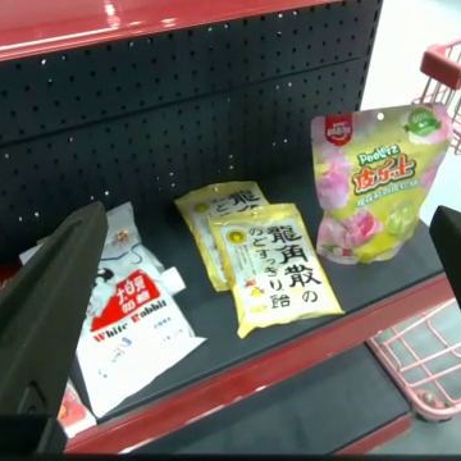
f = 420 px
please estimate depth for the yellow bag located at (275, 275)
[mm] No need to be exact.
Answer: ~530 millimetres
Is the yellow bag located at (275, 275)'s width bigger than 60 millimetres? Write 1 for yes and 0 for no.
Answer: 1
